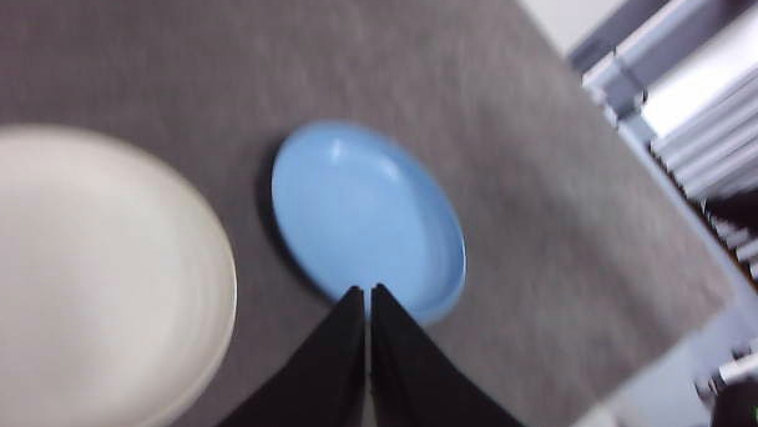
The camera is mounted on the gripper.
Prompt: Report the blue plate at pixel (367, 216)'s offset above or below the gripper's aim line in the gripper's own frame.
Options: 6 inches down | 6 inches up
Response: 6 inches down

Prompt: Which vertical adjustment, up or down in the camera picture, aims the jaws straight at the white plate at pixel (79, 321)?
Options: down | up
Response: down

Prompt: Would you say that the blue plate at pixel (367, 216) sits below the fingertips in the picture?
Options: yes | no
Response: no

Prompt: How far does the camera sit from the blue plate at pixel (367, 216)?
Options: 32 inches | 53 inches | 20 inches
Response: 20 inches

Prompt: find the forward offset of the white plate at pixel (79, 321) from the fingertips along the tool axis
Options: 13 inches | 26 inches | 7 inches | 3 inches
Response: 7 inches

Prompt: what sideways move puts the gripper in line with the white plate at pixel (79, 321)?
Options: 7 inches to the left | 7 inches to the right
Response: 7 inches to the left

